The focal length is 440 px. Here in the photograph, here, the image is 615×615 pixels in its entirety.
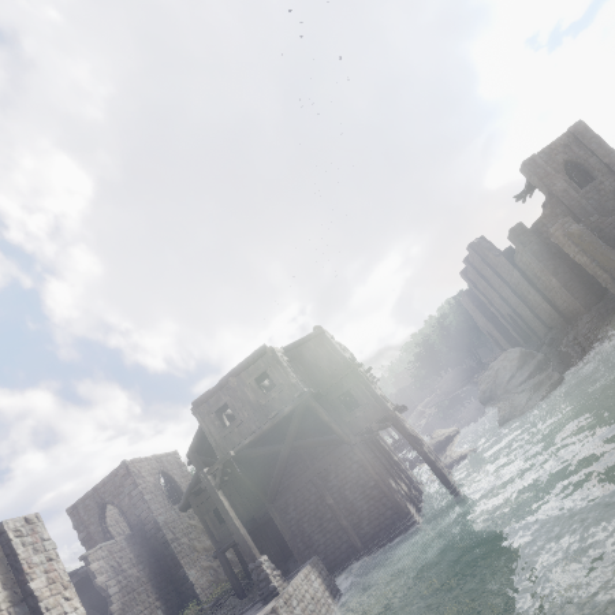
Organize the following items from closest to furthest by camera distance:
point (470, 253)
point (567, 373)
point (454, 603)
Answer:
1. point (454, 603)
2. point (567, 373)
3. point (470, 253)

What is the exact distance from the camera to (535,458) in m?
15.8

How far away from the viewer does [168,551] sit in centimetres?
2863

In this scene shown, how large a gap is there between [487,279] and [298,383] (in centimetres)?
3698

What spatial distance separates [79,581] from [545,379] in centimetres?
3393

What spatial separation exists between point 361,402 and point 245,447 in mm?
5753

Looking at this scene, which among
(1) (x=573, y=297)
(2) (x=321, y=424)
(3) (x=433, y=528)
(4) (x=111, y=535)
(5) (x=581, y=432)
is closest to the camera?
(5) (x=581, y=432)

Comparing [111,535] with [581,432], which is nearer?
[581,432]

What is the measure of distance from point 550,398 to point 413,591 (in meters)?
18.2

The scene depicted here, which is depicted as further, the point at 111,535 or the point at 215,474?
the point at 111,535

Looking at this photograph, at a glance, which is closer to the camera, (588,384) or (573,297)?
(588,384)

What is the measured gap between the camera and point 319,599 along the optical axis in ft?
43.9

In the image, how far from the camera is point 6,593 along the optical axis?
1234 cm

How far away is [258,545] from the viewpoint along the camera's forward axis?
80.6ft

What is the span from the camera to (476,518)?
1377 centimetres

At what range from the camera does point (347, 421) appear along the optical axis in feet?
67.0

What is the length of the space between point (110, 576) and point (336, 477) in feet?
52.1

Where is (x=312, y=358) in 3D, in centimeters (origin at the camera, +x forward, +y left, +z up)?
(2188, -30, -267)

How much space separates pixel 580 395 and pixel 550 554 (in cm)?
1492

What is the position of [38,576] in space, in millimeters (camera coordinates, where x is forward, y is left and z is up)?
(13017, 7926, -8022)

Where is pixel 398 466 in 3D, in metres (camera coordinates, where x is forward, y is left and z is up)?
(26.04, -5.66, -9.92)

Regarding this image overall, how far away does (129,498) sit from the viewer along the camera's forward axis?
99.6 ft

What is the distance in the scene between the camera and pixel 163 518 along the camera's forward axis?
2981 cm
